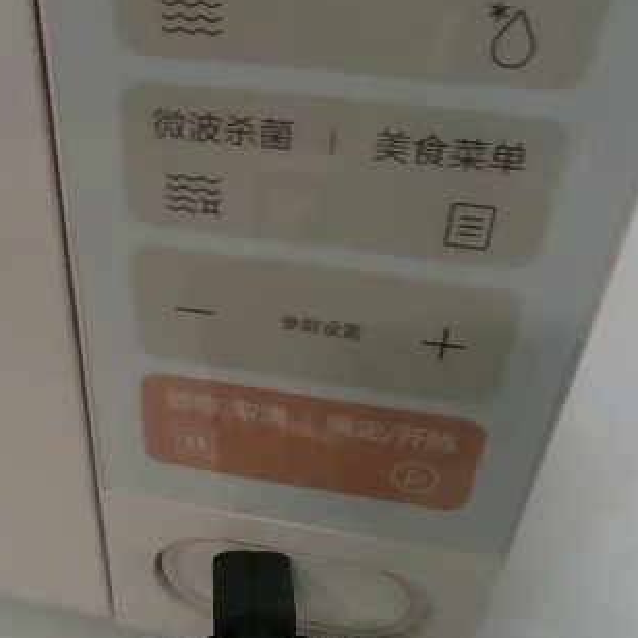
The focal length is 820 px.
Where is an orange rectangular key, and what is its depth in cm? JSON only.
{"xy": [305, 444], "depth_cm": 14.2}
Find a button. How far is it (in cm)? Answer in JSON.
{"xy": [353, 597], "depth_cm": 16.8}
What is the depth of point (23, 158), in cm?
12.0
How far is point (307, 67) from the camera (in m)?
0.102
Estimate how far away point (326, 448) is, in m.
0.141
